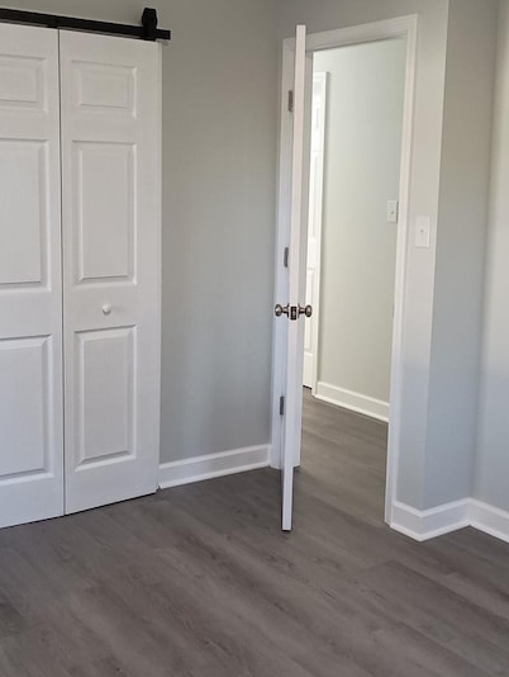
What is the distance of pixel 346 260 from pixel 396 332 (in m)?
2.01

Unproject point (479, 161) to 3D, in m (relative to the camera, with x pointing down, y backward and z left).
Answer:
(-0.72, -3.36, -0.92)

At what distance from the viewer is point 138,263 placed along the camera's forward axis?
3.72 metres

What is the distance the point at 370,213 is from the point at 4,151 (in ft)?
8.45

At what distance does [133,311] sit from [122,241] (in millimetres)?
314

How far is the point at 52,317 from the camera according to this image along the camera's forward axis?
11.6 feet

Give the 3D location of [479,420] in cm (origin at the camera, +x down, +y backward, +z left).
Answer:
(35, -357, -96)

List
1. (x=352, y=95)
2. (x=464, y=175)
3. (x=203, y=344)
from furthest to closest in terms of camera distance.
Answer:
(x=352, y=95), (x=203, y=344), (x=464, y=175)

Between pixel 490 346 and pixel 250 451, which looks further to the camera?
pixel 250 451

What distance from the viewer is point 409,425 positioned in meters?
3.50

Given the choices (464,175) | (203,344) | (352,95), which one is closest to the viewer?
(464,175)

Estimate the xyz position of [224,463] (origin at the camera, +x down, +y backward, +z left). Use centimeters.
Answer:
(62, -424, 15)

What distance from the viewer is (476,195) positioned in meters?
3.38

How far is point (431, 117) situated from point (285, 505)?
1.68 m

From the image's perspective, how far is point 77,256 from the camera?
11.6 ft

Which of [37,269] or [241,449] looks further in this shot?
[241,449]

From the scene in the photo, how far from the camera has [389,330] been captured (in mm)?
5143

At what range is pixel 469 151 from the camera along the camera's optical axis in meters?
3.31

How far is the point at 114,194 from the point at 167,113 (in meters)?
0.47

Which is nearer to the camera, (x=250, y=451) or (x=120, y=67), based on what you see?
(x=120, y=67)

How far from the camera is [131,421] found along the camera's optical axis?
382 cm

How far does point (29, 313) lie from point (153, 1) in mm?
1463

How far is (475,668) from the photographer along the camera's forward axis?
2607mm
